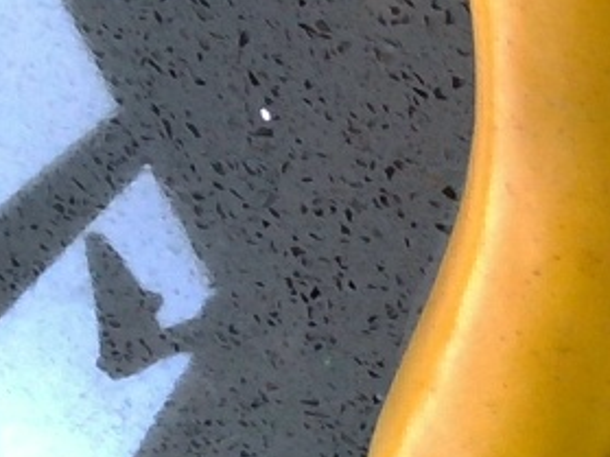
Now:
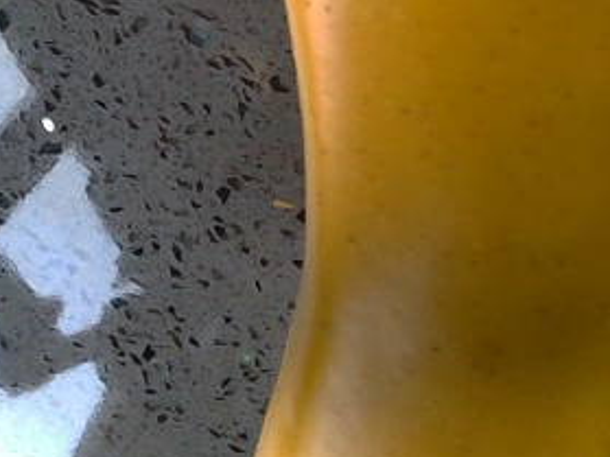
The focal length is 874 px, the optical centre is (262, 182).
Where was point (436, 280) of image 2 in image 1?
[560, 212]
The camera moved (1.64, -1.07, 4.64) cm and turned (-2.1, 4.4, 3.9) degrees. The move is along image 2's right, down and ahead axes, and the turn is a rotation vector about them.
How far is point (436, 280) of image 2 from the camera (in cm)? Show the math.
Match in image 1: (560, 212)
Lens distortion: small
Corrected for the turn = (560, 212) rotated by (2.1, -4.4, -3.9) degrees = (487, 162)
Disparity in y = 162 - 280 = -118 px
Pixels from centre = 162 - 182 = -20 px
Depth = (focal length * move down - pixels from centre * move ahead) / disparity = (874 * (-1.07) - (-20) * 4.64) / (-118) = (-935.18 - (-92.8)) / (-118) = -842.38 / (-118) = 7.1 cm
